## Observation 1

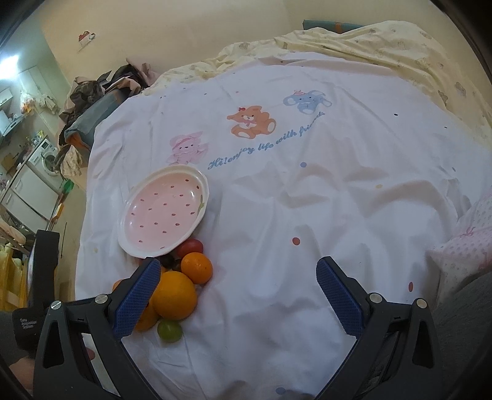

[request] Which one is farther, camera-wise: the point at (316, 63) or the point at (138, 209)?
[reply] The point at (316, 63).
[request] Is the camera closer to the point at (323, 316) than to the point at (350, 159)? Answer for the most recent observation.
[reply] Yes.
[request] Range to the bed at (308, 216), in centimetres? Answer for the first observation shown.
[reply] Around 24.5 centimeters.
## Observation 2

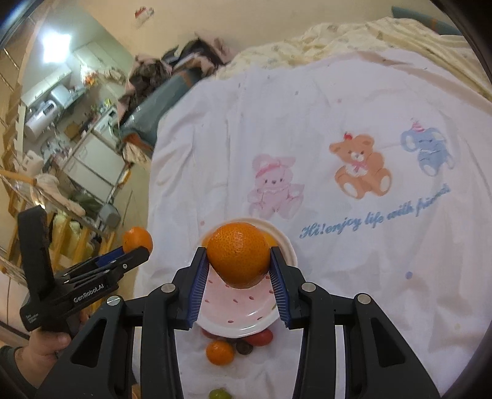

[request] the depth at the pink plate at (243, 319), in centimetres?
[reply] Around 24.4 centimeters.
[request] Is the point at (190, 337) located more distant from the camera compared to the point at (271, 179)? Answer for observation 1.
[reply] No.
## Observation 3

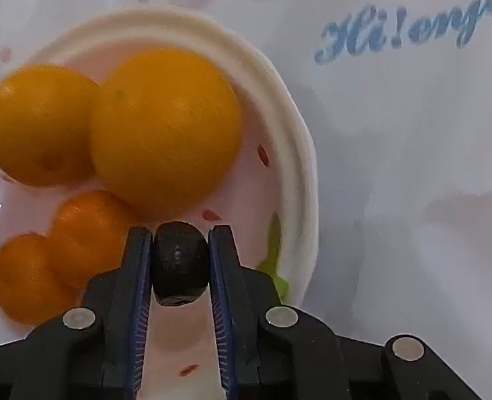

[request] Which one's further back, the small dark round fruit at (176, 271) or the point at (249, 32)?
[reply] The point at (249, 32).
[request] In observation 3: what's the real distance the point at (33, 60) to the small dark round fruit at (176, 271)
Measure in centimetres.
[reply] Around 15.8 centimeters.
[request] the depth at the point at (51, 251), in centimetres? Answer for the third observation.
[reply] Around 16.6 centimeters.
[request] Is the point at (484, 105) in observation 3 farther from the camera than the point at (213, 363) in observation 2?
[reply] No.
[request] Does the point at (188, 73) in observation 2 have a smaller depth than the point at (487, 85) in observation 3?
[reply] No.
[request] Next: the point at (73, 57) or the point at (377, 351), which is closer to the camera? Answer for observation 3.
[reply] The point at (377, 351).
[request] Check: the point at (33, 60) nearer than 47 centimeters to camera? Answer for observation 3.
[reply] Yes.
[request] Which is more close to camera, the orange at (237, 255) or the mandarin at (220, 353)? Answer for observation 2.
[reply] The orange.
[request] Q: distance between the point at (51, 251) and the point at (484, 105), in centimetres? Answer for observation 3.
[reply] Around 18.3 centimeters.
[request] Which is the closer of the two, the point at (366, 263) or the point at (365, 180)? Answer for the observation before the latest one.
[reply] The point at (366, 263).
